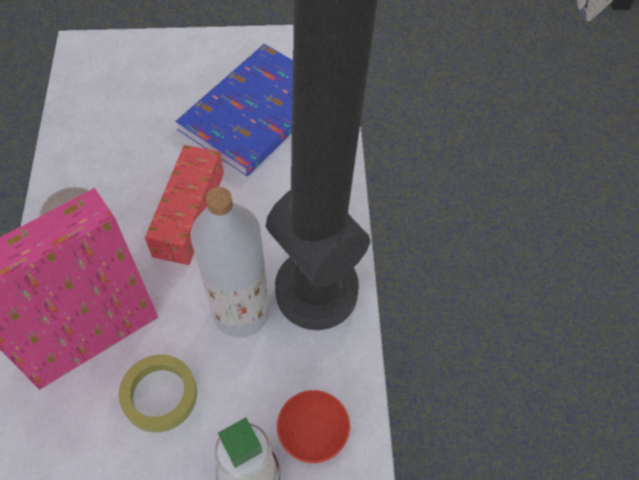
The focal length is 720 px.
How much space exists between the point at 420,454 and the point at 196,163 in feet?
3.096

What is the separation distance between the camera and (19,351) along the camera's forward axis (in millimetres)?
935

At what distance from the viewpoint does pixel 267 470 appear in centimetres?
86.1

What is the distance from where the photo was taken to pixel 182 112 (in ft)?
4.288

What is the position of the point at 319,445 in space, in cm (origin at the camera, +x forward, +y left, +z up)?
(99.8, -0.1, -28.5)

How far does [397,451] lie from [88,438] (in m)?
0.903

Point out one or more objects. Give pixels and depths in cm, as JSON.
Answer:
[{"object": "block", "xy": [240, 442], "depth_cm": 81.0}, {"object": "box", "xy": [183, 204], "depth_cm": 113.0}]

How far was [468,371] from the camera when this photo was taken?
1.818 metres

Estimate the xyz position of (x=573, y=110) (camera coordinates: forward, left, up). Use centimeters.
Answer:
(226.2, -80.0, 40.7)

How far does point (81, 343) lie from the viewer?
1015 mm

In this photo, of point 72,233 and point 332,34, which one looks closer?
point 332,34

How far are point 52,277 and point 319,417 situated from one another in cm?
41.1

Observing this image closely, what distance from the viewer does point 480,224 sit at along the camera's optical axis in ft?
6.701

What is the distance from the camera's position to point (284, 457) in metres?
0.993

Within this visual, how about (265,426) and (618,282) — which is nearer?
(265,426)

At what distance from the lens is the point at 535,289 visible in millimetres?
1939

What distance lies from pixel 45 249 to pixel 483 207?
1.476 m

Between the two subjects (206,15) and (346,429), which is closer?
(346,429)
